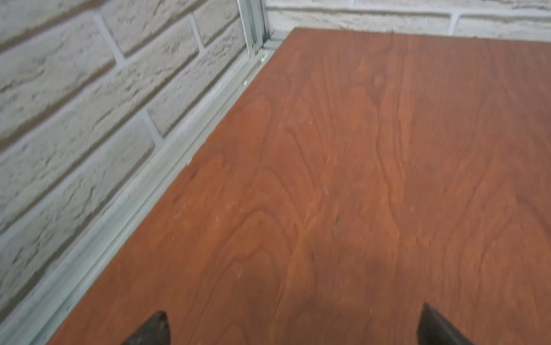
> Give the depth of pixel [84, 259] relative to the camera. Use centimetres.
25.9 centimetres
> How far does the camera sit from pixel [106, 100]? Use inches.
10.4 inches
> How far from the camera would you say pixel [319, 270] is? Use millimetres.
174 millimetres
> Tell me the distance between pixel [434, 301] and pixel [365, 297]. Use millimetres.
39 millimetres
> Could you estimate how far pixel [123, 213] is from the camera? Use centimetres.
29.0 centimetres
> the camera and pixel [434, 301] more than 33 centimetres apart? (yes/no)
No
